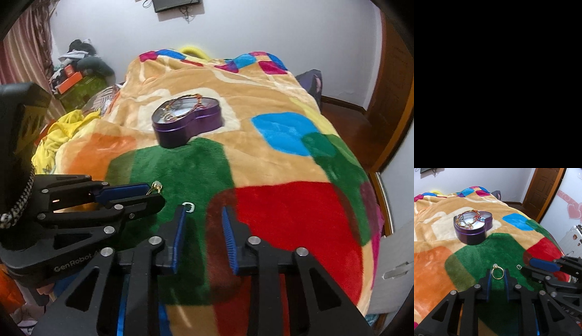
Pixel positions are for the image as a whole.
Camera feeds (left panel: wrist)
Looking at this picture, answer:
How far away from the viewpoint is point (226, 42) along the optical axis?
105.0cm

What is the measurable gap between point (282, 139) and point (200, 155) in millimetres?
105

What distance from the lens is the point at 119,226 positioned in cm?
9.1

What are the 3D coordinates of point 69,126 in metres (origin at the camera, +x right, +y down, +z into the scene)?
(-0.580, -0.197, 0.496)

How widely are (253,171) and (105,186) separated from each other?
0.14 meters

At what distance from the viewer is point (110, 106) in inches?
22.30

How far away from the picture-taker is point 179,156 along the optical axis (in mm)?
186

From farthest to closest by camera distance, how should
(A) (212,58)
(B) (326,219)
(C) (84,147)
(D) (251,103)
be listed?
(A) (212,58), (D) (251,103), (C) (84,147), (B) (326,219)

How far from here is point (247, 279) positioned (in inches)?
3.71

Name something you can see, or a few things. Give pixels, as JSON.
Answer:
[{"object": "small clear ring", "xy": [190, 207]}]

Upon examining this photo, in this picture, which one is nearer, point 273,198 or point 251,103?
point 273,198

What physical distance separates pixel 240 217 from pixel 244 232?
0.132ft

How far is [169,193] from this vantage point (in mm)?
153

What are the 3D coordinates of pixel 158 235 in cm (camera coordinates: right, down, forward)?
(-2.4, 3.6, 8.3)

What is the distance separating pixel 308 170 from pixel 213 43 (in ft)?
4.81

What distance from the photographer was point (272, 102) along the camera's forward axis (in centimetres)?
23.8

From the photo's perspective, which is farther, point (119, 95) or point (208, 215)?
point (119, 95)

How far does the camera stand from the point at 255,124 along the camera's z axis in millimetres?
211
